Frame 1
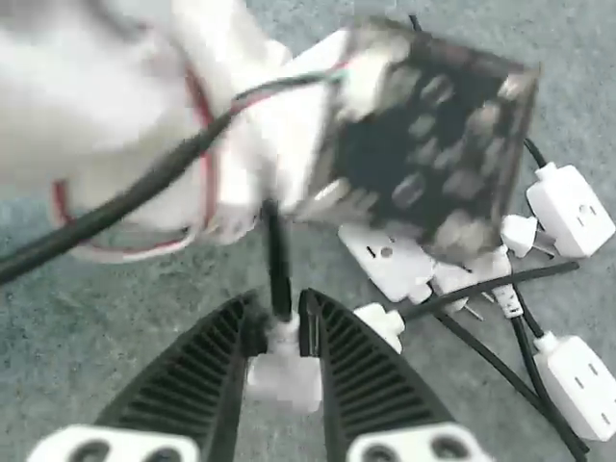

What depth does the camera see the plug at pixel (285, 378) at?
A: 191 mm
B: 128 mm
B
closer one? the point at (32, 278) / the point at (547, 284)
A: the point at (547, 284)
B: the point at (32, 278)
B
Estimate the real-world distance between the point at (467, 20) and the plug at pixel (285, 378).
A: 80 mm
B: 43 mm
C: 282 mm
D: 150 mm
C
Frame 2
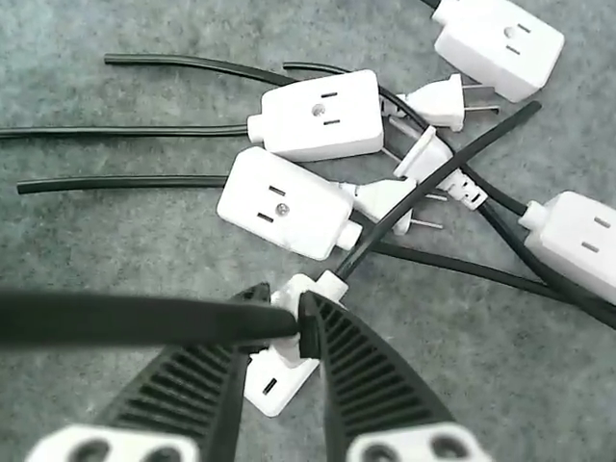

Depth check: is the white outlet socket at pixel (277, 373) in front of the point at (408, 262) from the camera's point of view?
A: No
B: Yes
B
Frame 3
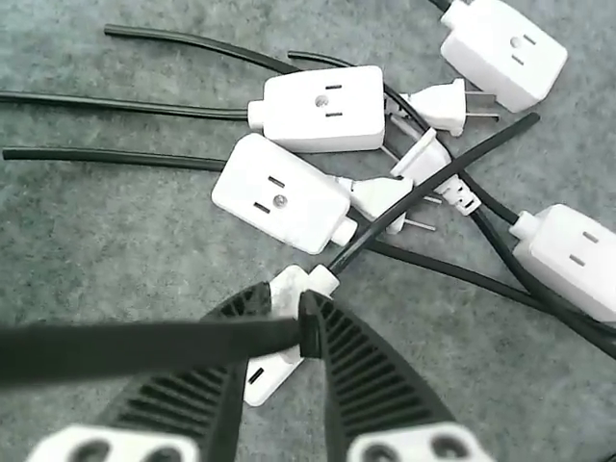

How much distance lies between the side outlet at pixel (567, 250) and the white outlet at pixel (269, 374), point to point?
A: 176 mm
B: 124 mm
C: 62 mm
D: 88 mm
B
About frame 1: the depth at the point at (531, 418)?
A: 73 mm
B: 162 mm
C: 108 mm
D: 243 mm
D
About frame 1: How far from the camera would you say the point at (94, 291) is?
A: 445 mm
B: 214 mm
B
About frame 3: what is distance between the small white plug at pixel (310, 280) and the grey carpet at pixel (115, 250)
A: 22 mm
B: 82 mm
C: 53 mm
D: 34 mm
B
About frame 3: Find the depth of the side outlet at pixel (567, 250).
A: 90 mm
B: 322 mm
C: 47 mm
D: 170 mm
D
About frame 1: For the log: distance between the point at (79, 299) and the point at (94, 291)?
8 mm
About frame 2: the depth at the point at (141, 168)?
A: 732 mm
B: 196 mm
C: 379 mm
B
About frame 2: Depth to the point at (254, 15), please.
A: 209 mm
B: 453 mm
A
